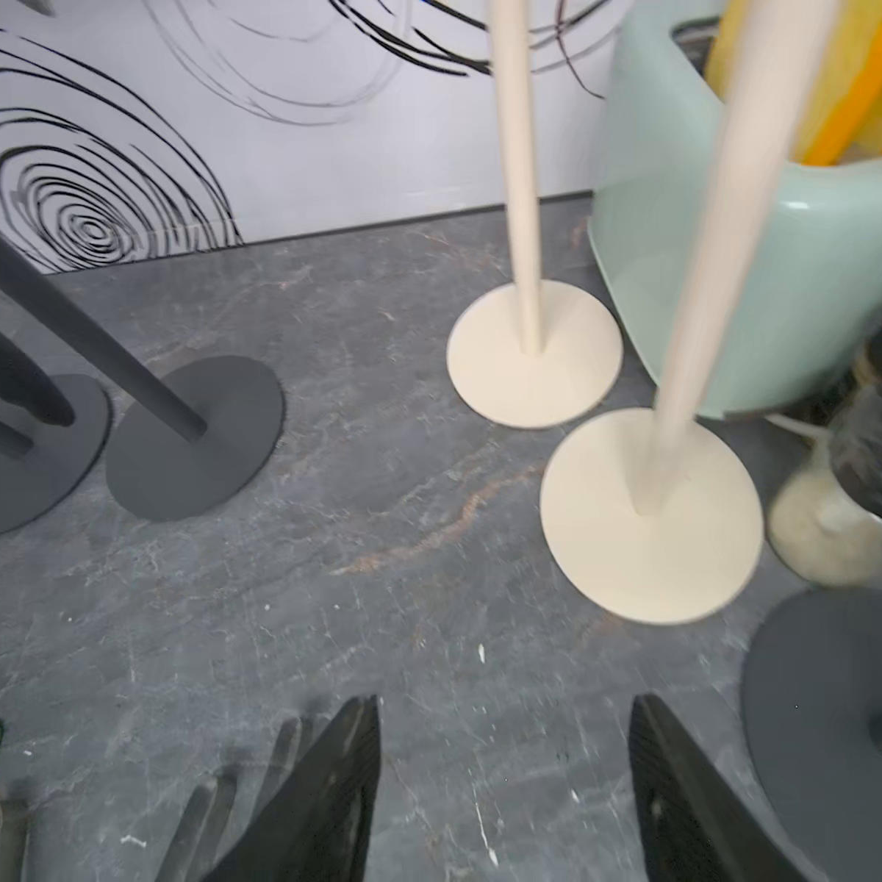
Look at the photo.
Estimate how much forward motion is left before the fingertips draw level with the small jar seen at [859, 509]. Looks like 12.9 cm.
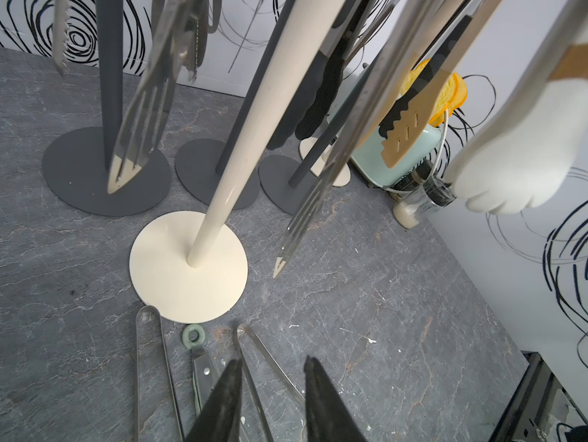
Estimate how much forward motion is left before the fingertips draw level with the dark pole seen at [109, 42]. Looks like 19.0 cm.
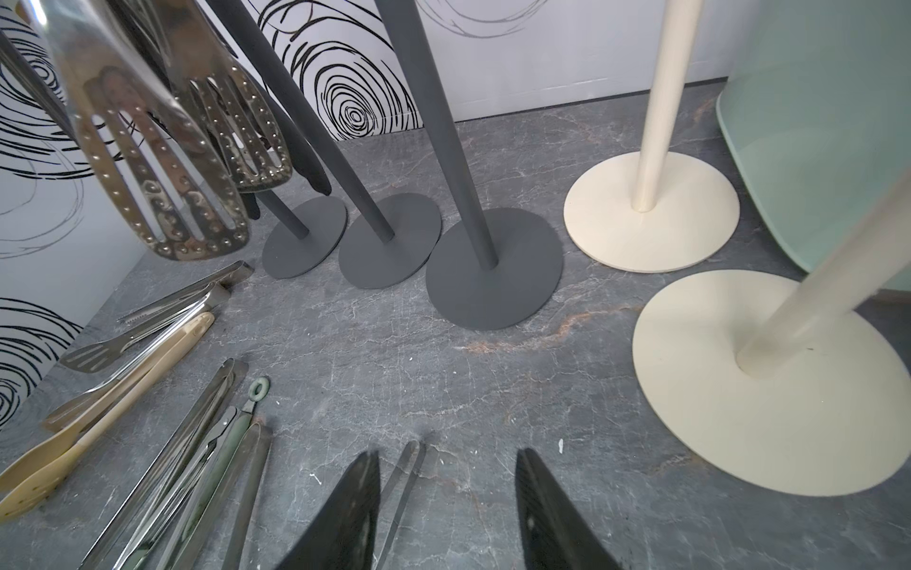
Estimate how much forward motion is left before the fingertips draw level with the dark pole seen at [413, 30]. Looks like 14.2 cm.
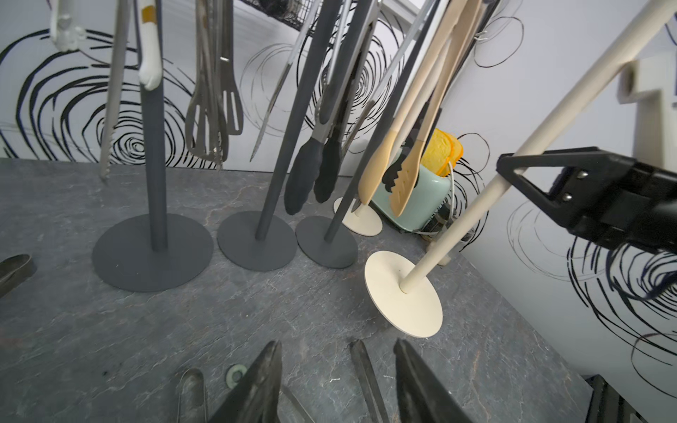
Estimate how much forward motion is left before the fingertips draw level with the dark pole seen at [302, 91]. Looks like 26.0 cm.
